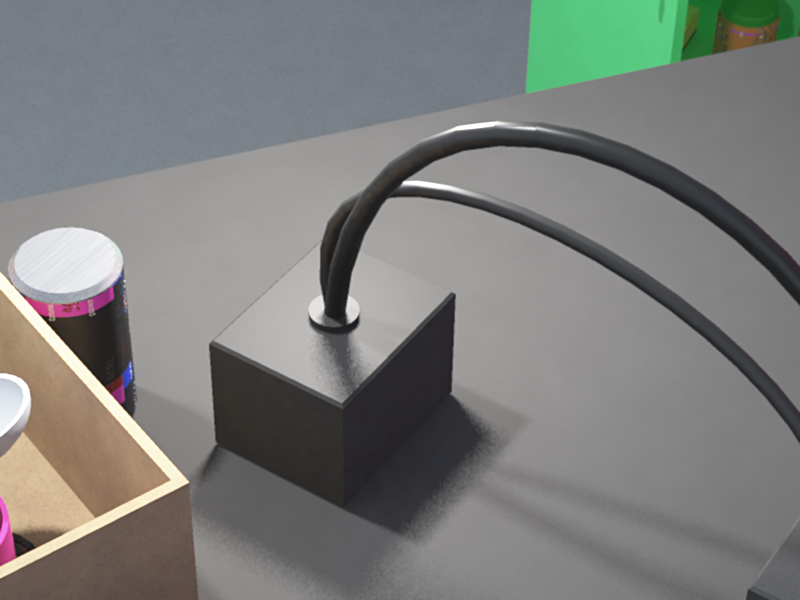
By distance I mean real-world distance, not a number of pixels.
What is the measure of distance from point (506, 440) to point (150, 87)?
190.9cm

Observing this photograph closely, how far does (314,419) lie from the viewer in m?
1.172

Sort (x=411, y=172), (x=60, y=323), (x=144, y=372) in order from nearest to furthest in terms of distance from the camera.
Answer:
(x=411, y=172) < (x=60, y=323) < (x=144, y=372)

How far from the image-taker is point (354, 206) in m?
1.111

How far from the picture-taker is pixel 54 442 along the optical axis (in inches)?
47.31

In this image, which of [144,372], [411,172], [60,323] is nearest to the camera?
[411,172]

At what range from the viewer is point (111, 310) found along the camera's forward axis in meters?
1.186

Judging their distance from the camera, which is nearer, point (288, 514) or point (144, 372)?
point (288, 514)

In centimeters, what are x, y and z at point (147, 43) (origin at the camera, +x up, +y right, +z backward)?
(39.5, -38.8, -314.9)

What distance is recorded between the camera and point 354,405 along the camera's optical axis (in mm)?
1162

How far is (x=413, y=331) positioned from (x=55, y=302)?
20.7 centimetres

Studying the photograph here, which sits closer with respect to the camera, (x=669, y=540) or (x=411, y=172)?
(x=411, y=172)

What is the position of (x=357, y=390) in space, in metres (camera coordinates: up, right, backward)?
(-0.051, -0.024, -1.160)

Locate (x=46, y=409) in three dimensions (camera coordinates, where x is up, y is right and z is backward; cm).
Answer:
(-6.4, -20.5, -118.9)

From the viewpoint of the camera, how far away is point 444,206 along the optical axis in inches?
55.82

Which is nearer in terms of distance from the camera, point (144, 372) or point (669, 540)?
point (669, 540)

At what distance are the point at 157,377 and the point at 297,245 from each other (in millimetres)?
154

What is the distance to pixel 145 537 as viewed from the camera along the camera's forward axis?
3.484 ft

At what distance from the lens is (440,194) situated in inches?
43.89

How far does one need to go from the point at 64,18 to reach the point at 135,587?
2.230m

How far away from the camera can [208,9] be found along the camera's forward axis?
3.220m

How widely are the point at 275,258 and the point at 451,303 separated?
0.191m

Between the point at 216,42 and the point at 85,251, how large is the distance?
200.0cm
